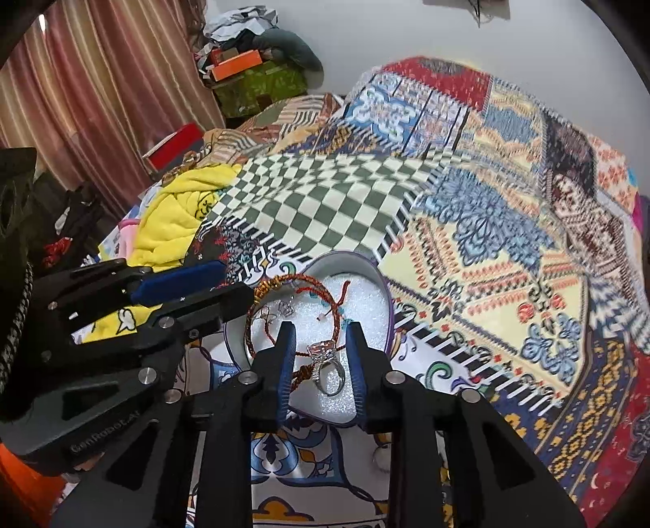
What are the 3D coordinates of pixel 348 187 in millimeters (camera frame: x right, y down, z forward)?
(26, -66, 195)

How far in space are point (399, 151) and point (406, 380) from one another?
38.2cm

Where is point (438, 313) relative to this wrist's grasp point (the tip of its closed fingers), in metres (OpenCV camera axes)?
(0.075, -0.008, 0.013)

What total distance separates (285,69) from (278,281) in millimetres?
1590

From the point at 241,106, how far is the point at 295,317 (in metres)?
1.580

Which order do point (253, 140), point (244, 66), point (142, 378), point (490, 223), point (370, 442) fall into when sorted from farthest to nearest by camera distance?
point (244, 66) > point (253, 140) > point (490, 223) > point (370, 442) > point (142, 378)

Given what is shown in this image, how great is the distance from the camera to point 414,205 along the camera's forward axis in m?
0.172

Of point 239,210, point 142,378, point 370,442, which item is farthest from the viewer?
point 239,210

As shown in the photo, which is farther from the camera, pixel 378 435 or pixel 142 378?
pixel 378 435

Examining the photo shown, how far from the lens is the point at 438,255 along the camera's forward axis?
0.157 m

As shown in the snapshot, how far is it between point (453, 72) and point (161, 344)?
0.667 meters

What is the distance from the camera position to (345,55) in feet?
3.470

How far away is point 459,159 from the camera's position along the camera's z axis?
29.5 cm

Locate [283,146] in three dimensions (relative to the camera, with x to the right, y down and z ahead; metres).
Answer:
(-0.067, -0.244, 0.456)

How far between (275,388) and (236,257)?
159 mm

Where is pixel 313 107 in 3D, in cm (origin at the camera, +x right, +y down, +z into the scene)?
(-1.2, -59.2, 79.1)

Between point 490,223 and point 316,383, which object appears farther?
point 490,223

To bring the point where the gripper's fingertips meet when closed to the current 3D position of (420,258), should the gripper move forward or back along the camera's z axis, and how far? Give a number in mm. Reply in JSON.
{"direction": "forward", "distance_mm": 33}

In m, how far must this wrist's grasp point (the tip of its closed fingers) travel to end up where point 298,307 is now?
0.029

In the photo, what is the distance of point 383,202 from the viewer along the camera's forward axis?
18.3 centimetres

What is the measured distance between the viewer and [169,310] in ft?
0.307

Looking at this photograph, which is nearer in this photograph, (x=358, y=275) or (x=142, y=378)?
(x=142, y=378)

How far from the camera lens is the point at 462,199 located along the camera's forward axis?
6.74 inches

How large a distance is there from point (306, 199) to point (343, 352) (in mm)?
127

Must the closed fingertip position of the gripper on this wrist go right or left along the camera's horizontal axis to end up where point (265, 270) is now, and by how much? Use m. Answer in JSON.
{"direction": "left", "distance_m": 0.041}

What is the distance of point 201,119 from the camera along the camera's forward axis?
4.429 feet

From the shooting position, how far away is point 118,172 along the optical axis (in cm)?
112.0
